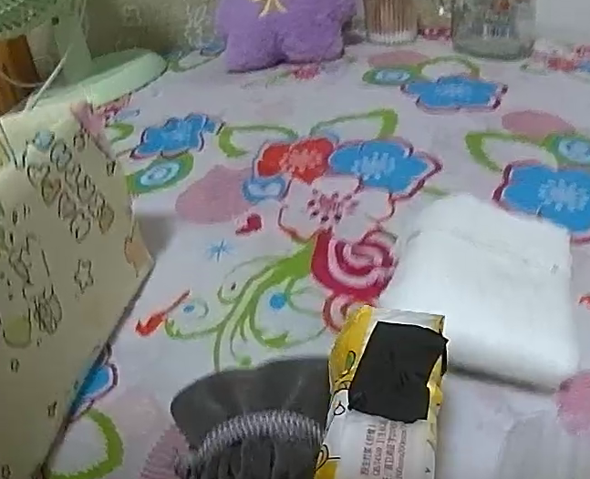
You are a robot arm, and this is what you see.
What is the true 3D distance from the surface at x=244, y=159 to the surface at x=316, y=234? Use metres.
0.114
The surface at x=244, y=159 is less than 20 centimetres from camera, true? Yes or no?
no
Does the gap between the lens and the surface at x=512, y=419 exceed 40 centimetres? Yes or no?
no
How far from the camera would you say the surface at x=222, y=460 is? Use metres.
0.142
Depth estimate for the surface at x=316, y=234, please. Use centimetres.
28.8
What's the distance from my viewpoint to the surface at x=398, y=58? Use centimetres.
52.4
